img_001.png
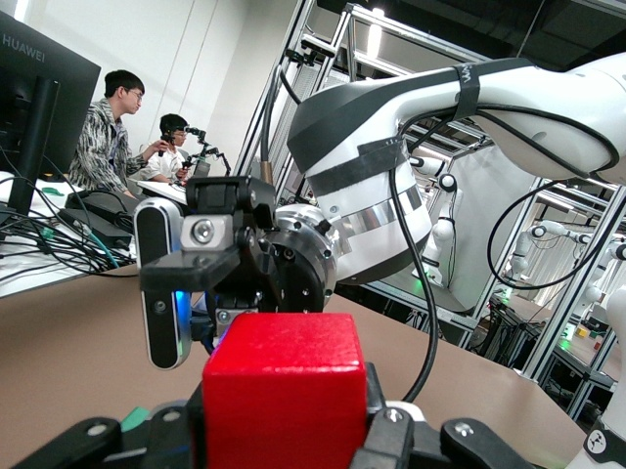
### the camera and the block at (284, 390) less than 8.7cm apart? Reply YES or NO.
NO.

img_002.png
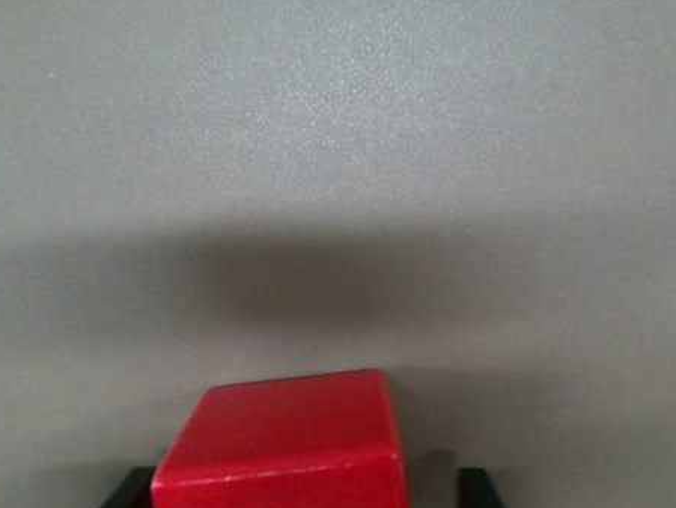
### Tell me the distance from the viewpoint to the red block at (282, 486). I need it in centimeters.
11.4cm.

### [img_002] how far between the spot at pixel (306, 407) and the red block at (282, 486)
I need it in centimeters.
2.6cm.

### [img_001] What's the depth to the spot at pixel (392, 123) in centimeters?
33.8cm.

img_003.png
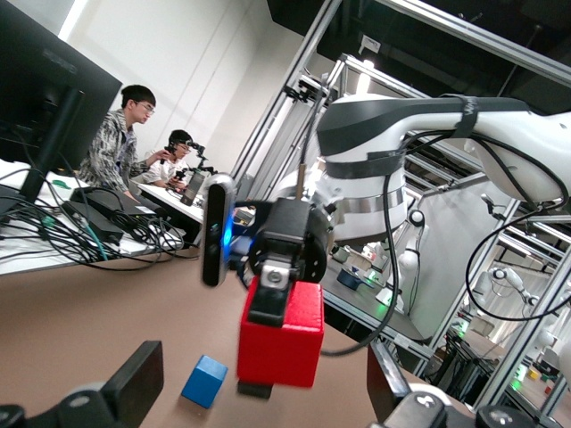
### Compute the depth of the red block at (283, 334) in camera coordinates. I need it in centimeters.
23.4cm.

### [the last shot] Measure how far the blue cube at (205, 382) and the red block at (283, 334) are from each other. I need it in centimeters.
35.1cm.

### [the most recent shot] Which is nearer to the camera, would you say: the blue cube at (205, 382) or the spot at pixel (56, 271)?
The blue cube at (205, 382).

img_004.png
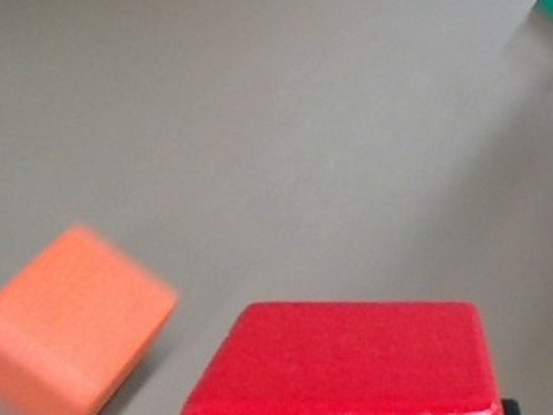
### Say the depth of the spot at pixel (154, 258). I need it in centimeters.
36.2cm.

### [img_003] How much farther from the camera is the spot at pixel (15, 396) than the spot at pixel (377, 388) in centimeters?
25.6cm.

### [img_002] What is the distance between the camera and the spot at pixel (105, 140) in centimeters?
14.8cm.

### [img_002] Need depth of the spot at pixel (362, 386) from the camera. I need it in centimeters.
14.7cm.

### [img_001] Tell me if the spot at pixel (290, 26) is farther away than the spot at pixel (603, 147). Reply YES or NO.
YES.

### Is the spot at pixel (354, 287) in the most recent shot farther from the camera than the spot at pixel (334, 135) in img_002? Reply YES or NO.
YES.

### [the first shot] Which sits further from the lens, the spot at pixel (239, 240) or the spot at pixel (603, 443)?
The spot at pixel (603, 443).

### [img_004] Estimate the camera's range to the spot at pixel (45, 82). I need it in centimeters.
39.2cm.

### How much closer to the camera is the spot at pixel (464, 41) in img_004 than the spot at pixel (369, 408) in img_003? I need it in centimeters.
26.5cm.

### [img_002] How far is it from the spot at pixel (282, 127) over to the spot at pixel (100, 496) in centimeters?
11.3cm.

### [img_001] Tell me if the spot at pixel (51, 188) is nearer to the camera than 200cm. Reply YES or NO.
YES.

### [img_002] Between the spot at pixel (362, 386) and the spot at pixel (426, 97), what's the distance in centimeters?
7.5cm.

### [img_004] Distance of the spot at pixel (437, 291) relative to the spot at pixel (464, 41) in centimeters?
22.6cm.

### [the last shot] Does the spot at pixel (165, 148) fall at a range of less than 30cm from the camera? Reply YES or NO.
NO.

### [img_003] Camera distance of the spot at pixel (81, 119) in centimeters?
95.5cm.

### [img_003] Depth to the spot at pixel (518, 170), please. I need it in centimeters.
42.1cm.

